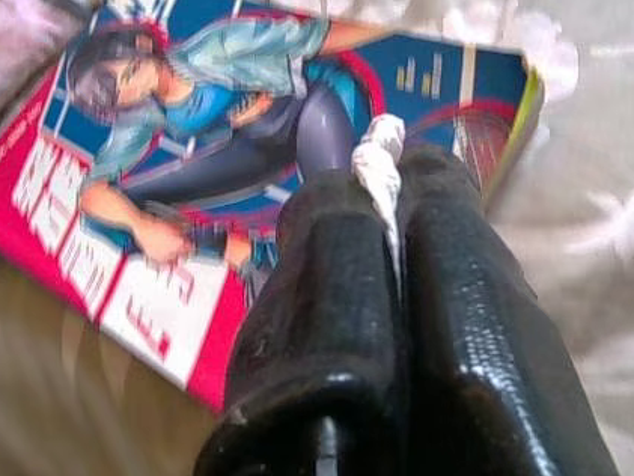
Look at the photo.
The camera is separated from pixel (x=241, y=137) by 211 millimetres.
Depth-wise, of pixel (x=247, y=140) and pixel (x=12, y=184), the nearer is pixel (x=247, y=140).
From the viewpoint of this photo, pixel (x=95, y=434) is 203 millimetres away.
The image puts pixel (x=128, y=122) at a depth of 236 millimetres.
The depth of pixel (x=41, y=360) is 215 millimetres.
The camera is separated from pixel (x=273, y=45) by 227 millimetres.
